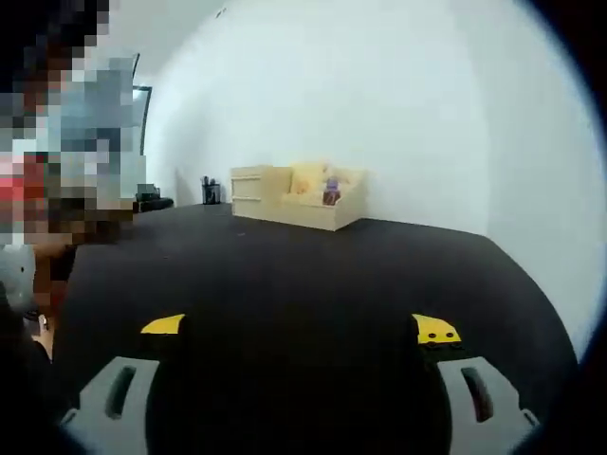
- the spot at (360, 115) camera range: 21 in
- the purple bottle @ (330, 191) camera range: 18 in
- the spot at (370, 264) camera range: 10 in
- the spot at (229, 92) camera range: 32 in
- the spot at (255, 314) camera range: 6 in
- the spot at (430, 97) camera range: 15 in
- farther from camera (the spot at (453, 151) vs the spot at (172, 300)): The spot at (453, 151)
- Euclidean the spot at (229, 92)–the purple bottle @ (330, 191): 32 in
